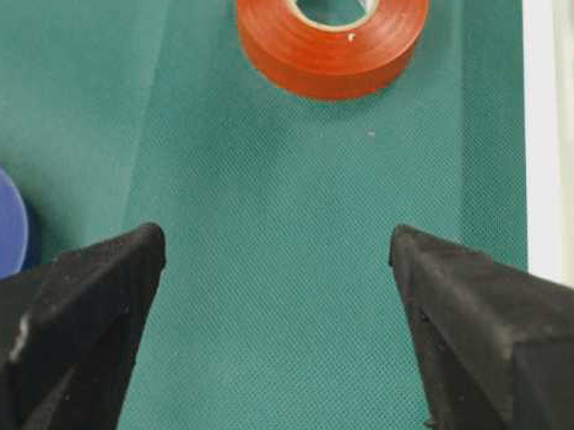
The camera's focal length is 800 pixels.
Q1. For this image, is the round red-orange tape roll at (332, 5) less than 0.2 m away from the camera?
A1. No.

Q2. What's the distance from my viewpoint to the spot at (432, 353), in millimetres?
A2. 130

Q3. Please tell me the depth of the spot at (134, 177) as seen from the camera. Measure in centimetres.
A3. 29

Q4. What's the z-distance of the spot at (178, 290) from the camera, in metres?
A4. 0.27

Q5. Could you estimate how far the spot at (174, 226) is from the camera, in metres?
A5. 0.28

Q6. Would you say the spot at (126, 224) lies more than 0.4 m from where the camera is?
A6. No.

